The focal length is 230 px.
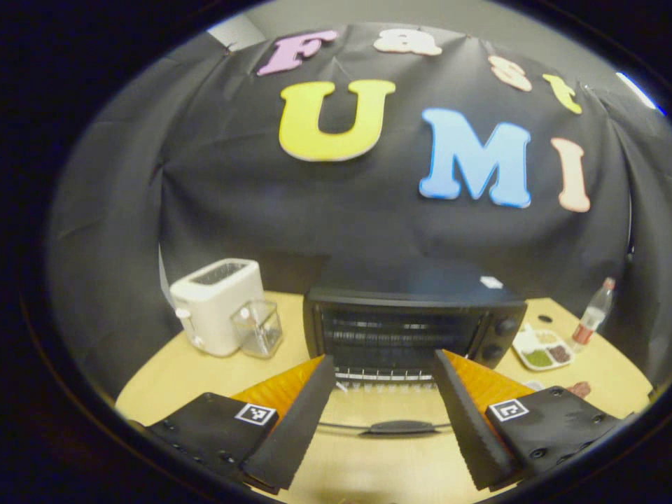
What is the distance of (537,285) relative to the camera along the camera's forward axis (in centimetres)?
52.7

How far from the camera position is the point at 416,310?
0.907 feet

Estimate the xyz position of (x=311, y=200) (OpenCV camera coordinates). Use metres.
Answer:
(-0.070, -0.159, 0.599)

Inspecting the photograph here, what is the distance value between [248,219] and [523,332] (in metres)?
0.843

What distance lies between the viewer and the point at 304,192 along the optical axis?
59.7cm

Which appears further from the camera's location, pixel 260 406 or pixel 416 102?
pixel 416 102

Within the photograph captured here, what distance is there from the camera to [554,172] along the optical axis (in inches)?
16.26

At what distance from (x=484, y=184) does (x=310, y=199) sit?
0.490 m

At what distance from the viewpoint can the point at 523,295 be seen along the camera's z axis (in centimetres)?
55.5

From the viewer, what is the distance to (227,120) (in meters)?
0.590

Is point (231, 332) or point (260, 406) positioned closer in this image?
point (260, 406)

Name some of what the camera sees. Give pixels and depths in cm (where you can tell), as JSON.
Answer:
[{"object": "table", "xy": [195, 371]}, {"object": "white toaster", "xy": [216, 304], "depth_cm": 37.7}, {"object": "clear utensil holder", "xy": [257, 327]}, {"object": "black electric oven", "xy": [412, 325]}, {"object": "door handle", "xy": [402, 425]}]

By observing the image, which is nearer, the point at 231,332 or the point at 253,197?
the point at 231,332

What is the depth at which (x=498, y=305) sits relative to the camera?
24.7 centimetres

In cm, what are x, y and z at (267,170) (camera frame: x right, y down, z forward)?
(-20.9, -26.7, 59.9)

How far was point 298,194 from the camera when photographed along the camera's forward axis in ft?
1.972

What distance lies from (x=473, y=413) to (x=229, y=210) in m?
0.763

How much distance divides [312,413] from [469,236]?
23.97 inches
